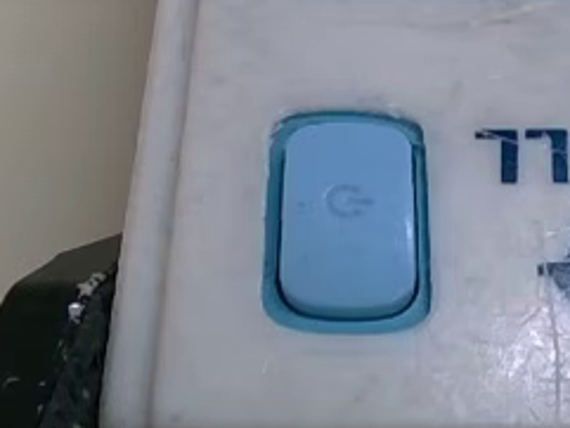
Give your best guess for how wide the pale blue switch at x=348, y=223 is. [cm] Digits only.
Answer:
1.1
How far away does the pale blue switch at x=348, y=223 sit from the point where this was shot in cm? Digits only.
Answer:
7.5
